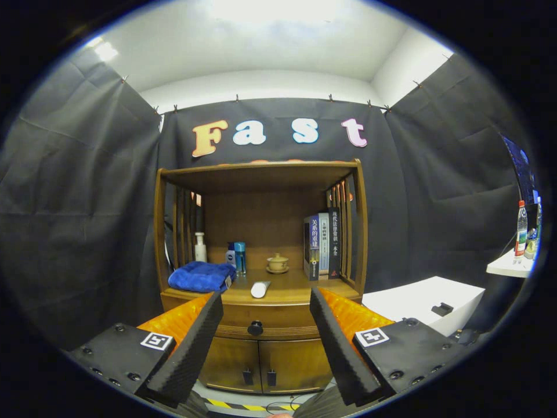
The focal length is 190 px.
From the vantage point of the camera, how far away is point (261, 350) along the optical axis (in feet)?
1.27

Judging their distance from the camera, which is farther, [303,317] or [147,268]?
[147,268]

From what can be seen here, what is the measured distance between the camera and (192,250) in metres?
0.69

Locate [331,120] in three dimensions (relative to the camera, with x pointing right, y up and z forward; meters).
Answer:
(0.423, 0.799, 1.309)

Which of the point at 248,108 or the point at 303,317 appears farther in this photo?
the point at 248,108

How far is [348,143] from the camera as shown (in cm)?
126.9

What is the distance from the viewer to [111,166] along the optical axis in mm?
775

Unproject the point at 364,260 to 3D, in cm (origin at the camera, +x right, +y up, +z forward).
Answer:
(22.4, -14.9, 44.2)

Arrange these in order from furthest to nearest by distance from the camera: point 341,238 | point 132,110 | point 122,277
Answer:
point 132,110, point 122,277, point 341,238

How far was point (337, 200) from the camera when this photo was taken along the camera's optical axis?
67.8cm

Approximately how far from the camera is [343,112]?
1.32 metres

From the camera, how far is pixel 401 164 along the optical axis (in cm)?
123.8

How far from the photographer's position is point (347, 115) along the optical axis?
4.310 ft

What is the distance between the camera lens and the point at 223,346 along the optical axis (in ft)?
1.28

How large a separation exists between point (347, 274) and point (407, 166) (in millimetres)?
1189

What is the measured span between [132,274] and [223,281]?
0.83 m

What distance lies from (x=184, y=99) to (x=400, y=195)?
215.6cm

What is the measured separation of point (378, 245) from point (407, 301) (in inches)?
23.64

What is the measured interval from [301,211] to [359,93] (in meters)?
1.58

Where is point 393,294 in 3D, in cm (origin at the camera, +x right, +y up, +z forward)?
(52.3, -42.3, 65.4)

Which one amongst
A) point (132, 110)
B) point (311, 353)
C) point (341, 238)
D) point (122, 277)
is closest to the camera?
point (311, 353)

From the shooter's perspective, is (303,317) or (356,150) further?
(356,150)

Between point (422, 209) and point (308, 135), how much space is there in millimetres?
1030
